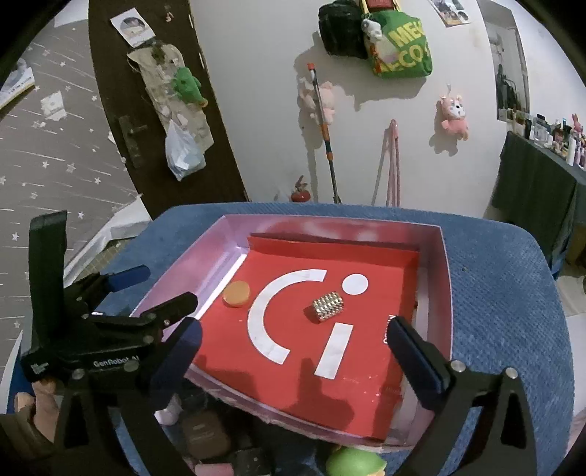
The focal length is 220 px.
Which one's further back, the cylinder at <328, 306> or the disc at <237, 293>?
The disc
Measured side to side, is the cylinder at <328, 306> larger than 0.059m? Yes or no?
No
Find the real distance, not the image one, between the cylinder at <328, 306> and the disc at <237, 293>. Report lengths in m.
0.123m
